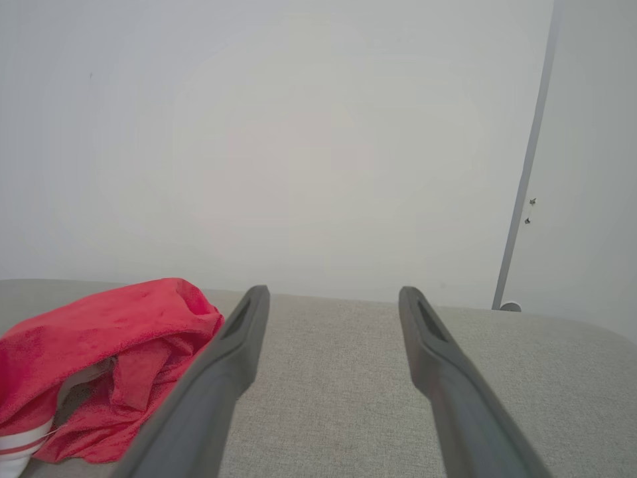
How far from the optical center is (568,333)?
16.23 inches

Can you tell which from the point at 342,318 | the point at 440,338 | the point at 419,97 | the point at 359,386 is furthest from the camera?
the point at 419,97

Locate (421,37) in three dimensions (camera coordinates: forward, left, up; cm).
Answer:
(48.1, -15.5, 30.2)

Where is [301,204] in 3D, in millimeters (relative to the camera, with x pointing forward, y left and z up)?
(603, 30, 62)

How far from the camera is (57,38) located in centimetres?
54.6

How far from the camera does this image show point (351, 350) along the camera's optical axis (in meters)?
0.357

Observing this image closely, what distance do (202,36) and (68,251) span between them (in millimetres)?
520

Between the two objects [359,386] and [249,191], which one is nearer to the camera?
[359,386]

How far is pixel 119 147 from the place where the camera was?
1.981 feet

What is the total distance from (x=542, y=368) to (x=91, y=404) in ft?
1.382

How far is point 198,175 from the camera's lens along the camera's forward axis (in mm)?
606

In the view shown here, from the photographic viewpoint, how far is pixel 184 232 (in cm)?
65.1

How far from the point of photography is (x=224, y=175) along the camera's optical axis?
60.0cm

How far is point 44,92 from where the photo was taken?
1.906 ft

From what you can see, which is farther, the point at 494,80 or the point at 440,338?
the point at 494,80

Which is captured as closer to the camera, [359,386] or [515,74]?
[359,386]

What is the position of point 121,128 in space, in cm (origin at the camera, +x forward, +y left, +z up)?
(58.9, 35.0, 19.6)

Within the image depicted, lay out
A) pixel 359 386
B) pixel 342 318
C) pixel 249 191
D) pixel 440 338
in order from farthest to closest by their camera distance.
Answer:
1. pixel 249 191
2. pixel 342 318
3. pixel 359 386
4. pixel 440 338

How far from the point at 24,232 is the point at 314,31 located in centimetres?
71.6

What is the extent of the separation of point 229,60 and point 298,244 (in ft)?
1.091

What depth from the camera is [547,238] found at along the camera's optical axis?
609 mm

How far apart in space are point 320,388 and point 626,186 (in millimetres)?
631

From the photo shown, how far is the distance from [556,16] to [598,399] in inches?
19.92
